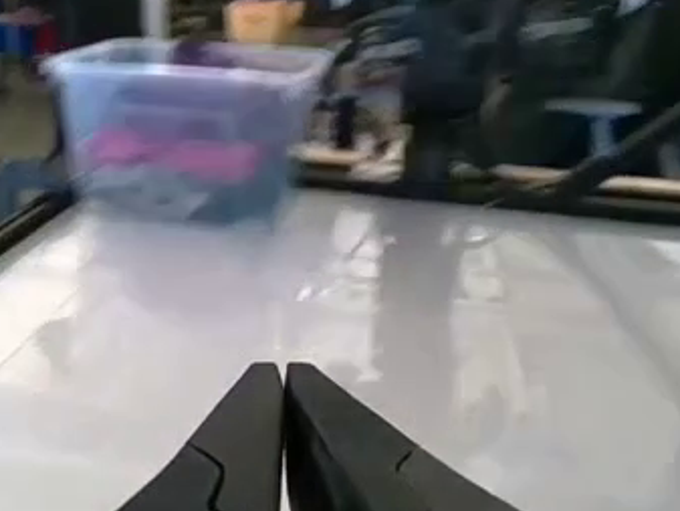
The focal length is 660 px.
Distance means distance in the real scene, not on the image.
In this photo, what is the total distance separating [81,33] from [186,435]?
135.84 inches

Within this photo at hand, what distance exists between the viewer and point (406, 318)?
50.0 centimetres

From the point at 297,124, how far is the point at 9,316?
0.994 feet

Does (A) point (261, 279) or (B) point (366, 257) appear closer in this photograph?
(A) point (261, 279)

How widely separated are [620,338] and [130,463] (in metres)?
0.359

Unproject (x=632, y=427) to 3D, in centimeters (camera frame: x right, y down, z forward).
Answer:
(16.6, 10.0, 40.7)

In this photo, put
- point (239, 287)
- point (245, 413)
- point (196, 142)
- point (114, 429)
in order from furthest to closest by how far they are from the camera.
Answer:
1. point (196, 142)
2. point (239, 287)
3. point (114, 429)
4. point (245, 413)

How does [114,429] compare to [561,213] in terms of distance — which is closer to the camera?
[114,429]

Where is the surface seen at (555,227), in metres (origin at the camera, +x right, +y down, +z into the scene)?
(0.212, -0.027, 0.705)

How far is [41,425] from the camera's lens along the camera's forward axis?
344 mm

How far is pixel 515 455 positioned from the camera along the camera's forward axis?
37.1 centimetres

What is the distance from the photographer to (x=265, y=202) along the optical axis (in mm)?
615

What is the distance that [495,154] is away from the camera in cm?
78.4

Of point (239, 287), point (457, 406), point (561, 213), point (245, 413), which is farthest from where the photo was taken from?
point (561, 213)

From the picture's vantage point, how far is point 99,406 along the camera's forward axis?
1.199ft

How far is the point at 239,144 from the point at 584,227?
14.27 inches

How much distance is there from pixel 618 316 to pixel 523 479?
227 millimetres

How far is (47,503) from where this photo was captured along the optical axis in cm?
29.4

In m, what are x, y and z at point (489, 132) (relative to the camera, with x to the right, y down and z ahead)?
(0.157, -0.133, 0.754)

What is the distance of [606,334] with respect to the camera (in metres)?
0.508

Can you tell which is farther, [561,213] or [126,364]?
[561,213]

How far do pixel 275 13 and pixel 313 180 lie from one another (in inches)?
53.14

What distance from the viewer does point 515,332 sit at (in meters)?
0.497
